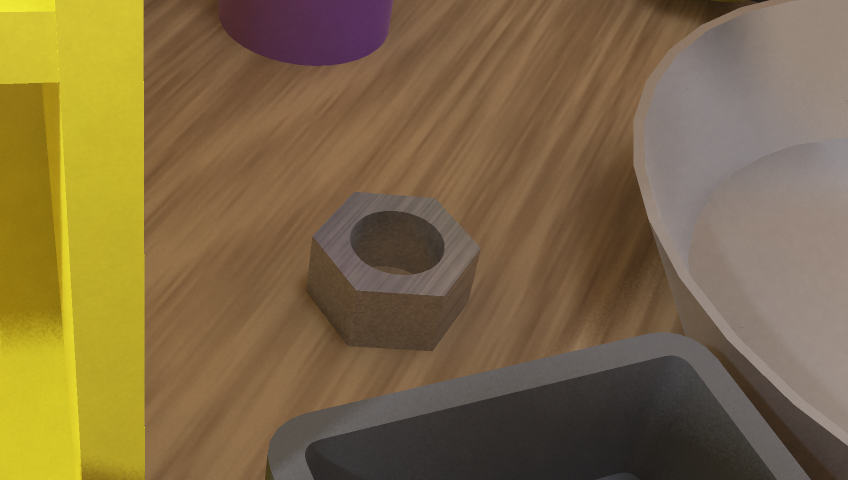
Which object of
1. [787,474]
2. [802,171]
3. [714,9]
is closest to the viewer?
[787,474]

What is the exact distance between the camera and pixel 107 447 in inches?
7.57

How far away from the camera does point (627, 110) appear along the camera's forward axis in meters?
0.424

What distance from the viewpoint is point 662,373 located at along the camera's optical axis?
0.278 meters

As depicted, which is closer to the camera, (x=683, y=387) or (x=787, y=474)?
(x=787, y=474)

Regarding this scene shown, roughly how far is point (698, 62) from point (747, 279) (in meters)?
0.068

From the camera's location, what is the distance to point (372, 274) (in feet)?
1.033

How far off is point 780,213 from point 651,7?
0.126m

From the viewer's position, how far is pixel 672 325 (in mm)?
347

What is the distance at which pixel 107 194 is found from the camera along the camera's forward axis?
0.159 m

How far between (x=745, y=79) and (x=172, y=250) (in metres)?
0.188

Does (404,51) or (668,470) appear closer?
(668,470)

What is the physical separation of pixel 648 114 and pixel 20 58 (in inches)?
9.00

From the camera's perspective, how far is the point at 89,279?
0.168 m

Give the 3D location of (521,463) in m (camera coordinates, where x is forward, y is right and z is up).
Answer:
(0.279, 0.022, -0.050)

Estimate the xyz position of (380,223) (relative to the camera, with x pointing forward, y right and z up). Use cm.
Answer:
(33.7, -1.2, 0.4)

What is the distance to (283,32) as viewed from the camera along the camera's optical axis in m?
0.408

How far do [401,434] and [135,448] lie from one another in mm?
71

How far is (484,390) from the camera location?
0.258 metres

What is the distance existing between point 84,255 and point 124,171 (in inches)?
0.59

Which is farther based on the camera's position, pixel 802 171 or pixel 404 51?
pixel 404 51

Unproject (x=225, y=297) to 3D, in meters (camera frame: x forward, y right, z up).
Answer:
(0.330, -0.052, -0.015)

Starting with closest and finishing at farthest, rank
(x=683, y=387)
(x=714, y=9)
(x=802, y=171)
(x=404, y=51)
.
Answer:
(x=683, y=387), (x=802, y=171), (x=404, y=51), (x=714, y=9)
